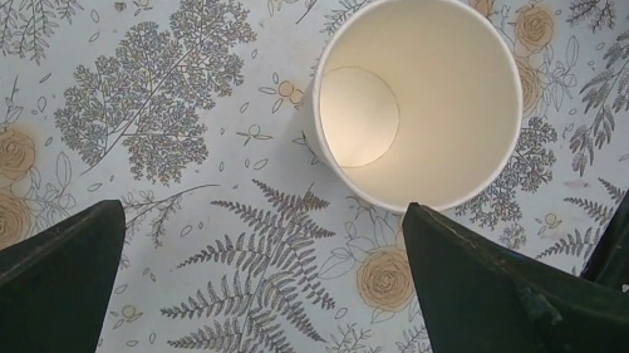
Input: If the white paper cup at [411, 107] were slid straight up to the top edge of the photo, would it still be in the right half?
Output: Yes.
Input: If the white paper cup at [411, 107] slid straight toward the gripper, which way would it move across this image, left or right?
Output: Left.
